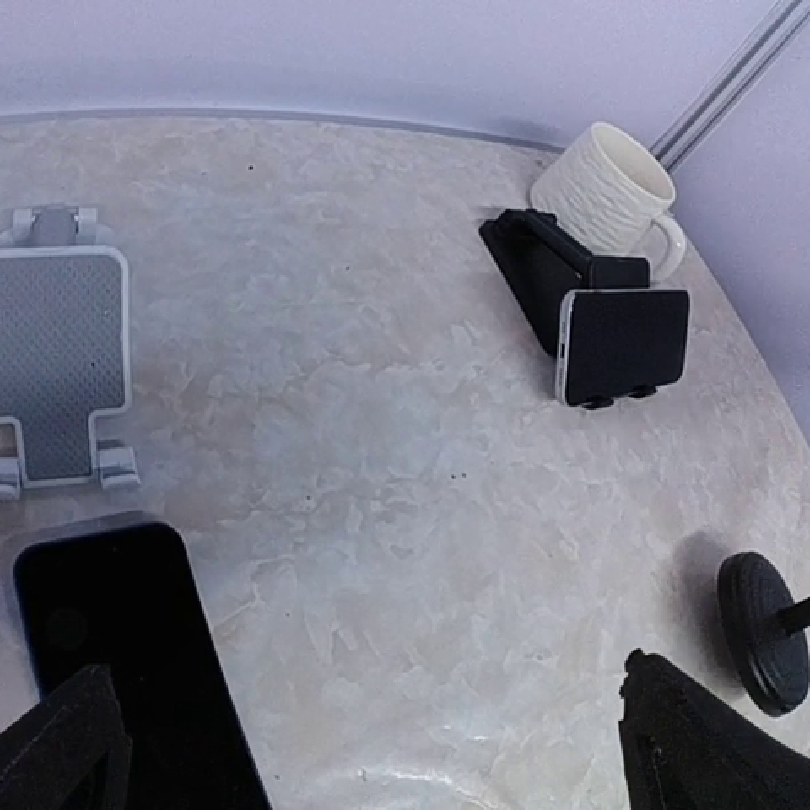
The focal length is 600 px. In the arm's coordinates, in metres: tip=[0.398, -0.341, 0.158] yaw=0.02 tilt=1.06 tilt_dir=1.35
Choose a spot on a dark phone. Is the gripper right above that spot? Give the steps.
Dark phone: at (110, 598)
Spot straight below the gripper: (232, 718)
Error right in the image ≈ -0.050 m
Error up in the image ≈ 0.042 m
Image right, in the arm's axes = (cos(yaw), sin(yaw)) = (cos(0.02), sin(0.02)) = (1.000, 0.020)
Image up, in the arm's axes = (-sin(yaw), cos(yaw)) = (-0.020, 1.000)
Move = error right × image right + error up × image up = -0.050 × (1.000, 0.020) + 0.042 × (-0.020, 1.000) = (-0.051, 0.041) m
Goal = tip + move = (0.398, -0.341) + (-0.051, 0.041) = (0.347, -0.300) m
Length of the move = √((-0.051)² + 0.041²) = 0.065 m
Lined up (within 0.02 m)? 0.065 ≥ 0.02, so no
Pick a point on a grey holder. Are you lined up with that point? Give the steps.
Grey holder: at (49, 291)
Spot straight below the gripper: (232, 718)
Error right in the image ≈ -0.095 m
Error up in the image ≈ 0.142 m
Image right, in the arm's axes = (cos(yaw), sin(yaw)) = (cos(0.02), sin(0.02)) = (1.000, 0.020)
Image up, in the arm's axes = (-sin(yaw), cos(yaw)) = (-0.020, 1.000)
Move = error right × image right + error up × image up = -0.095 × (1.000, 0.020) + 0.142 × (-0.020, 1.000) = (-0.098, 0.140) m
Goal = tip + move = (0.398, -0.341) + (-0.098, 0.140) = (0.300, -0.201) m
Length of the move = √((-0.098)² + 0.140²) = 0.171 m
Lined up (within 0.02 m)? 0.171 ≥ 0.02, so no
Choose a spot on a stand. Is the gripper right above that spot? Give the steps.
Stand: at (765, 625)
Spot straight below the gripper: (232, 718)
Error right in the image ≈ 0.304 m
Error up in the image ≈ 0.029 m
Image right, in the arm's axes = (cos(yaw), sin(yaw)) = (cos(0.02), sin(0.02)) = (1.000, 0.020)
Image up, in the arm's axes = (-sin(yaw), cos(yaw)) = (-0.020, 1.000)
Move = error right × image right + error up × image up = 0.304 × (1.000, 0.020) + 0.029 × (-0.020, 1.000) = (0.303, 0.035) m
Goal = tip + move = (0.398, -0.341) + (0.303, 0.035) = (0.701, -0.306) m
Length of the move = √(0.303² + 0.035²) = 0.305 m
Lined up (within 0.02 m)? 0.305 ≥ 0.02, so no
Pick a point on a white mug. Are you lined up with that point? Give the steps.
White mug: at (604, 189)
Spot straight below the gripper: (232, 718)
Error right in the image ≈ 0.227 m
Error up in the image ≈ 0.341 m
Image right, in the arm's axes = (cos(yaw), sin(yaw)) = (cos(0.02), sin(0.02)) = (1.000, 0.020)
Image up, in the arm's axes = (-sin(yaw), cos(yaw)) = (-0.020, 1.000)
Move = error right × image right + error up × image up = 0.227 × (1.000, 0.020) + 0.341 × (-0.020, 1.000) = (0.220, 0.346) m
Goal = tip + move = (0.398, -0.341) + (0.220, 0.346) = (0.618, 0.005) m
Length of the move = √(0.220² + 0.346²) = 0.410 m
Lined up (within 0.02 m)? 0.410 ≥ 0.02, so no
